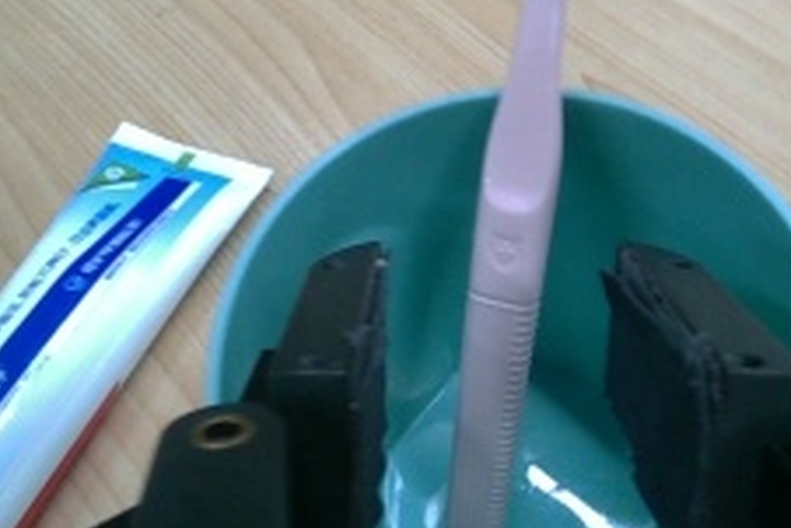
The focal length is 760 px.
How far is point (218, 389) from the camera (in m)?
0.086
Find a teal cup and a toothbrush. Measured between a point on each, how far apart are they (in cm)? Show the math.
Teal cup: pixel (761, 246), depth ~ 11.5 cm
Toothbrush: pixel (516, 281), depth ~ 12.4 cm
Difference across the image ~ 3.6 cm
Depth difference = 12.4 - 11.5 = 0.9 cm
Straight-line distance = sqrt(difference across the image**2 + depth difference**2) = sqrt(3.6**2 + 0.9**2) = 3.7 cm
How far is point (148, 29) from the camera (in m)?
0.286
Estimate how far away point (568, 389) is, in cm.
19.4
